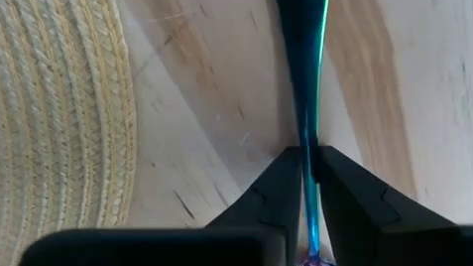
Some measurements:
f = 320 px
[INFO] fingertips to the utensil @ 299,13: 5.0 cm.
